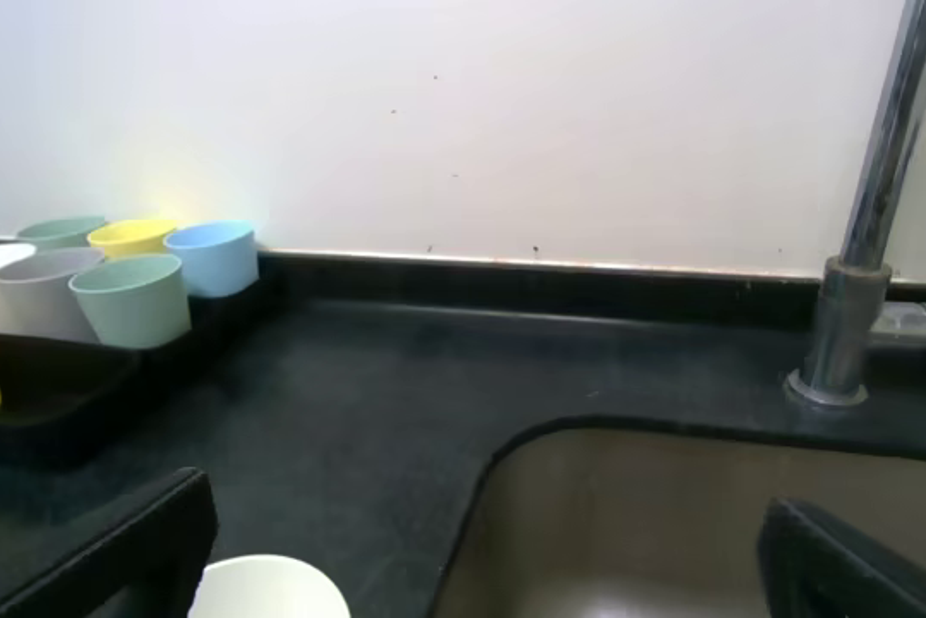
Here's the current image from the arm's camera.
How far must the end effector move forward until its tips are level with the faucet at (825,383), in centimetres?
=> 25.6 cm
Check whether the faucet at (825,383) lies right of the TCP. Answer yes or no.
=> yes
In the direction the gripper is pointing, how far off is the mint cup at (132,297), in centimetres?
=> 29.4 cm
